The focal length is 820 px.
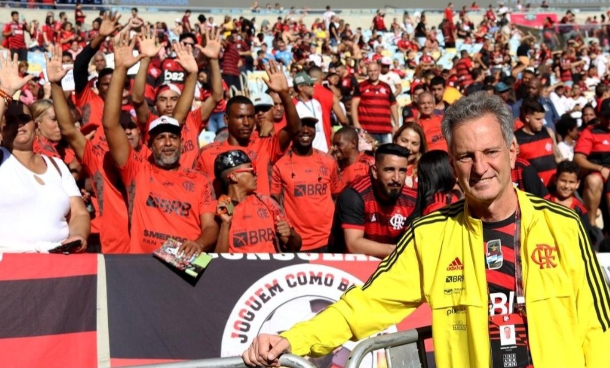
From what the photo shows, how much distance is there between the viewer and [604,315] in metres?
2.71

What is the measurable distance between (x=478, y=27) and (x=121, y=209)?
30.4 m

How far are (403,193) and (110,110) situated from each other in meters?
2.26

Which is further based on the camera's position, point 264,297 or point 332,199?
point 332,199

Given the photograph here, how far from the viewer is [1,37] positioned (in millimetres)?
26891

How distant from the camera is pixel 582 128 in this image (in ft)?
39.3

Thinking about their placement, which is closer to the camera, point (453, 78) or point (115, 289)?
point (115, 289)

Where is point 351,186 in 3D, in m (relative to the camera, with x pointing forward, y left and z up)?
(6.26, -0.36, -0.02)

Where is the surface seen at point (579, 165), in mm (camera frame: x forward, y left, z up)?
(9227, -3093, 212)

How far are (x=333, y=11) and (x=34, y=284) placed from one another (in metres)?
32.0

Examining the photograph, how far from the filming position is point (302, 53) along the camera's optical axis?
23141mm

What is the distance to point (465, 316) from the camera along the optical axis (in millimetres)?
2865

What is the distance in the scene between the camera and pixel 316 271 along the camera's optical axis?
547cm

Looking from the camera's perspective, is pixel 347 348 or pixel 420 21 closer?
pixel 347 348

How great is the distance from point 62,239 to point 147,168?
83 cm

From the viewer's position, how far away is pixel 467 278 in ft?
9.37

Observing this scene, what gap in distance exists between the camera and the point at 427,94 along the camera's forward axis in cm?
1026

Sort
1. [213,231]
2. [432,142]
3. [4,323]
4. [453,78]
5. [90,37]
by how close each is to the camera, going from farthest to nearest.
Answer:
1. [90,37]
2. [453,78]
3. [432,142]
4. [213,231]
5. [4,323]

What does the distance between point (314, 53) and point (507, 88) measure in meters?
12.3

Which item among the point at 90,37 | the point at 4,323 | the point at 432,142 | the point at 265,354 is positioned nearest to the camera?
the point at 265,354

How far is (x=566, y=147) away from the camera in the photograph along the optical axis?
1111 cm

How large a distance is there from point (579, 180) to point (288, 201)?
3.45 metres

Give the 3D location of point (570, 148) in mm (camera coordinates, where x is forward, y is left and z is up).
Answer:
(11109, -3610, 482)
